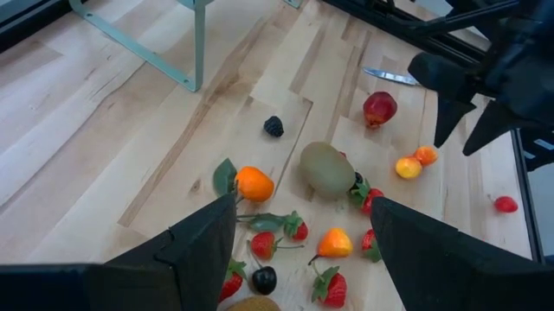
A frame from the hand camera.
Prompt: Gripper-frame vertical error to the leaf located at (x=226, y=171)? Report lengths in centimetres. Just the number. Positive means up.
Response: -6.9

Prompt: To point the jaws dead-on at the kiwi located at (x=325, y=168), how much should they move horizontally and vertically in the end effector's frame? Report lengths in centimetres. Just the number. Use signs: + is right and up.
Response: [4.2, -6.4]

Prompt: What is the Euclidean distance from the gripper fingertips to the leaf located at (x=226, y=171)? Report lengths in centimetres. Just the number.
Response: 22.3

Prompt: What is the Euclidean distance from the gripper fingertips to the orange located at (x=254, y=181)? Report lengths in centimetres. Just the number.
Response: 18.1

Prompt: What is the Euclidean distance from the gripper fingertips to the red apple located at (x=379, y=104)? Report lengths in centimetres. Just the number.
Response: 34.0

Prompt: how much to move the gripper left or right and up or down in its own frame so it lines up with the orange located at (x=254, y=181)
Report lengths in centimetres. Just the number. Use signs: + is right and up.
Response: [-3.6, -6.5]

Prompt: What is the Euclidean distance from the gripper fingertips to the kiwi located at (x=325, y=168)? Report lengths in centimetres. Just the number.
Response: 21.4

